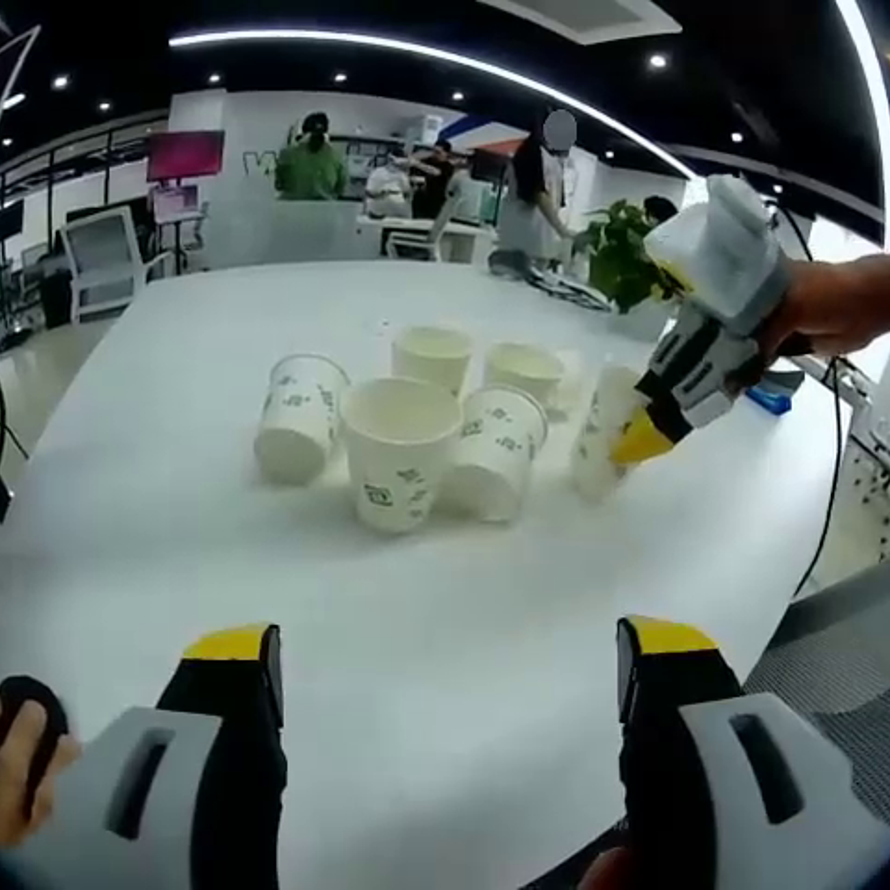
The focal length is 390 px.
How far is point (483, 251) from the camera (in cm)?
302.7
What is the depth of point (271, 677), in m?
0.079
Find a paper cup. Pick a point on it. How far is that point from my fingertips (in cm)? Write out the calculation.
Where the fingertips would meet: pixel (438, 594), depth: about 12.4 cm
Paper cup: pixel (503, 434), depth: about 26.6 cm
Ahead = object depth - fingertip depth = 26.6 - 12.4 = 14.2 cm
Right of the fingertips: about 4.2 cm
Down from the fingertips: about -5.7 cm
Distance = sqrt(ahead^2 + right^2 + down^2) = sqrt(14.2^2 + 4.2^2 + (-5.7)^2) = 15.9 cm
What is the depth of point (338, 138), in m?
3.657
